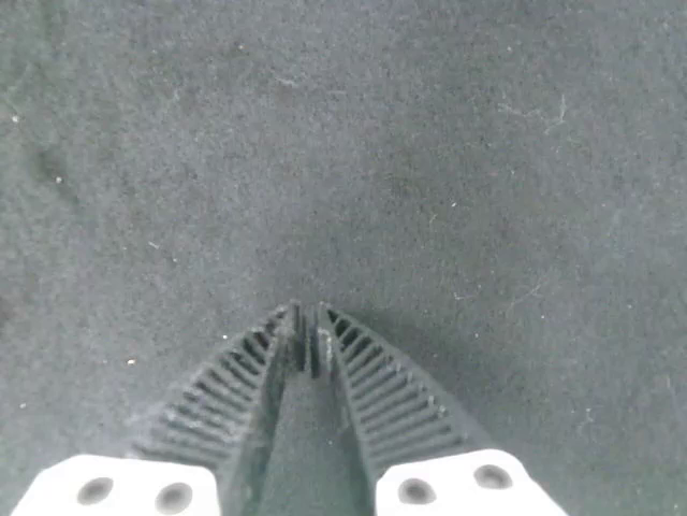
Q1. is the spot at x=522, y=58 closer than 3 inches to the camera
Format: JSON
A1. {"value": false}

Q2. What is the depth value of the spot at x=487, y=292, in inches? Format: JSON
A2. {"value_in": 5.5}

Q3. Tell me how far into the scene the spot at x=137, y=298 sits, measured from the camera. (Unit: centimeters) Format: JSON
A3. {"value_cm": 13.5}

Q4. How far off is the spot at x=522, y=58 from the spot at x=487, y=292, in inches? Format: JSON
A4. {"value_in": 2.7}

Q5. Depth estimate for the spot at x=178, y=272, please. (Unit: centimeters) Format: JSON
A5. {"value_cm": 13.5}

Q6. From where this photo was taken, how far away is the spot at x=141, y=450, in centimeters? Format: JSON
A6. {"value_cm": 8.3}

